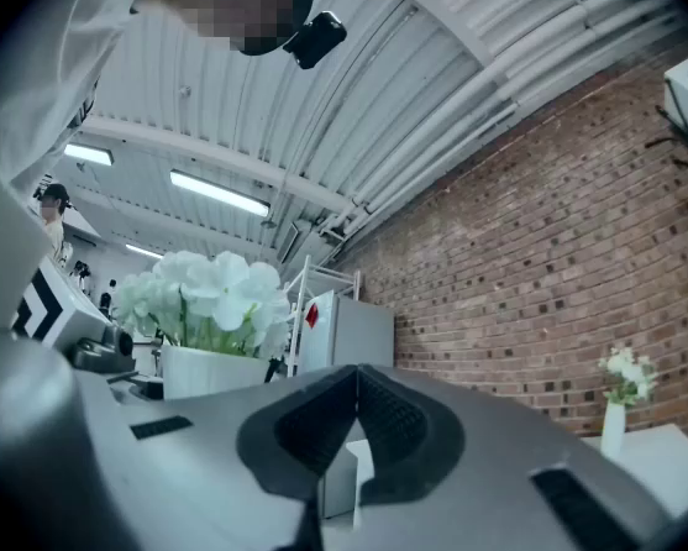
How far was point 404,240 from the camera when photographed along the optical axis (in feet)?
5.194

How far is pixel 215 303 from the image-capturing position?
9.7 centimetres

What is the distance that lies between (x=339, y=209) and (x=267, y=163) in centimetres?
94.8

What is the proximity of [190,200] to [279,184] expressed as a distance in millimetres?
1799

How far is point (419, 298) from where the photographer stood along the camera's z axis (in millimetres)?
1272

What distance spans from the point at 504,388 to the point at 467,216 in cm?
103.0

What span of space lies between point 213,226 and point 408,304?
3.478 metres

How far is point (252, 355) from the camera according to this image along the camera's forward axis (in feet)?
0.367

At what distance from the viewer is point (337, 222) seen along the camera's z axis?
2.024 m

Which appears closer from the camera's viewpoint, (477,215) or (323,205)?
(477,215)

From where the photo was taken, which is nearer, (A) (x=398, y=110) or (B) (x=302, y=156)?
(A) (x=398, y=110)

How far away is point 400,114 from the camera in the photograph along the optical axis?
1200 millimetres

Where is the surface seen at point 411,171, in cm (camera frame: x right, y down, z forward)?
(52.8, -82.7, 129.0)

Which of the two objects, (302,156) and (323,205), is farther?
(323,205)

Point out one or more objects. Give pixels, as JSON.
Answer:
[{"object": "held flowers", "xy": [205, 298]}]

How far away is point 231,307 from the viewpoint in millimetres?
101

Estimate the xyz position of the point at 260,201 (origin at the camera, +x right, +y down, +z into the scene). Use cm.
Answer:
(-91.6, -78.5, 185.5)

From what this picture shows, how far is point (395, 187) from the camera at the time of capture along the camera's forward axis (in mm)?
1459
